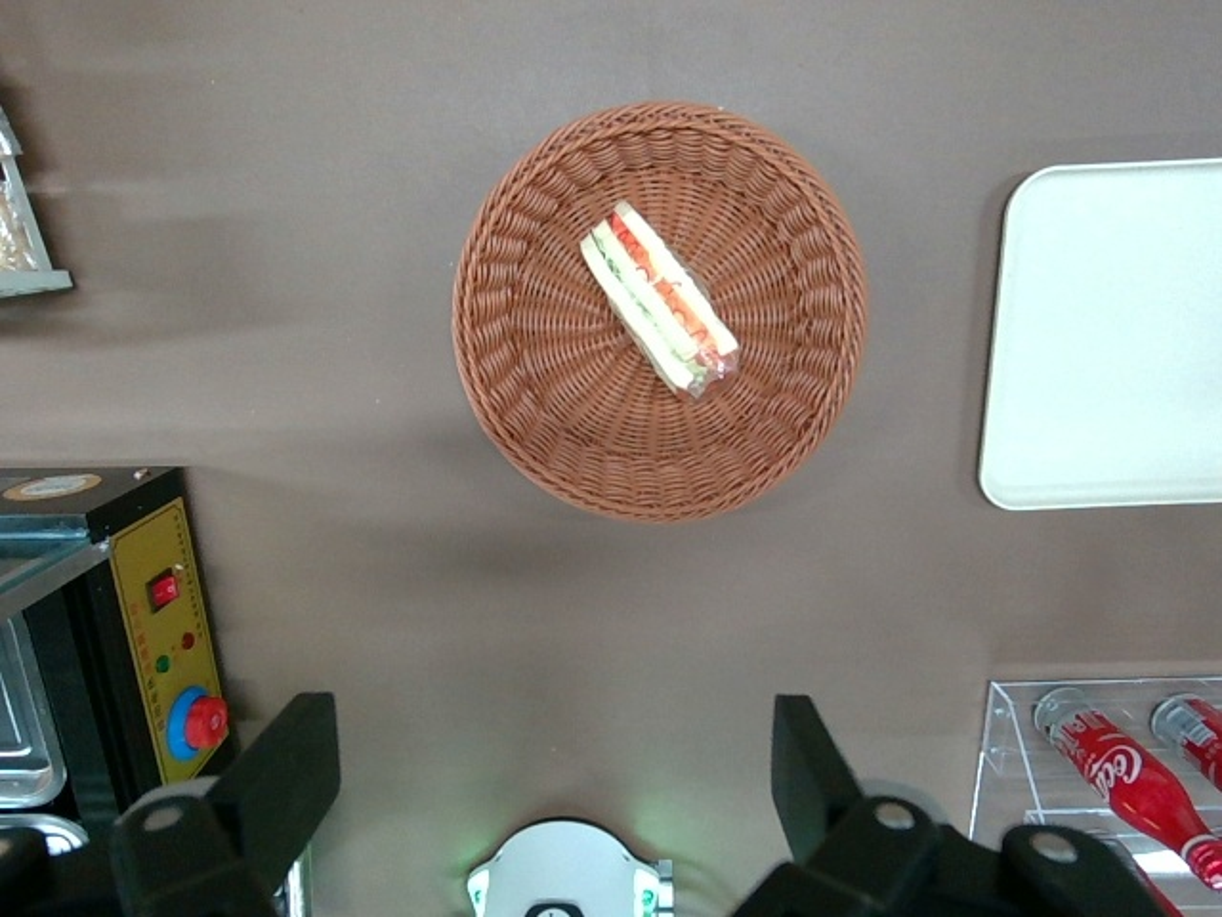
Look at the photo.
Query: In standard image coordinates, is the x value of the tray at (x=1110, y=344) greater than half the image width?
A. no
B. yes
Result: B. yes
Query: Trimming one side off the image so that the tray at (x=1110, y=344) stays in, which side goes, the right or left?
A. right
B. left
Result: B. left
